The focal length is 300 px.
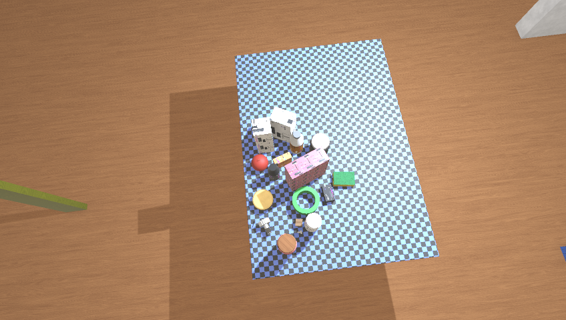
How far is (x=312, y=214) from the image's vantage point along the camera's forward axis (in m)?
1.105

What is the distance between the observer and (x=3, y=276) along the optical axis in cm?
199.1

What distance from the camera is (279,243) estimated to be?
106.3 cm

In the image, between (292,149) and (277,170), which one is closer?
(277,170)

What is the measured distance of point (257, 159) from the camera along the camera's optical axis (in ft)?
4.111

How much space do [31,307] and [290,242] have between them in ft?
6.414

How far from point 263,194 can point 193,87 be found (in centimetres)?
150.5

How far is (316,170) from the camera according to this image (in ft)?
3.755

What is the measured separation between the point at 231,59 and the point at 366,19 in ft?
3.915

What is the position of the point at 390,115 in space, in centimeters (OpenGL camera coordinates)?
(48.8, 20.1, -136.9)

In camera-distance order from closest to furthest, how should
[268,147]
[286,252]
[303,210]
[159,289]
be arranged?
[286,252], [303,210], [268,147], [159,289]

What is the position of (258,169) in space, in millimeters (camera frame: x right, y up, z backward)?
(-101, -38, -1257)

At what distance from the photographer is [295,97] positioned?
141.3 cm

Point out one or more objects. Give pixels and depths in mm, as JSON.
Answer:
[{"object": "box", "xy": [283, 160], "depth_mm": 1243}, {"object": "bottle", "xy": [296, 142], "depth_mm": 1212}, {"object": "jar", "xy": [287, 243], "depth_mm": 1062}]

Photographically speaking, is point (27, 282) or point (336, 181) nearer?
point (336, 181)

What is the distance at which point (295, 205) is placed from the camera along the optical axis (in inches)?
47.48

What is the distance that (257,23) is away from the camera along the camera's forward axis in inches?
101.62

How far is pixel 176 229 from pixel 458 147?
2067 millimetres
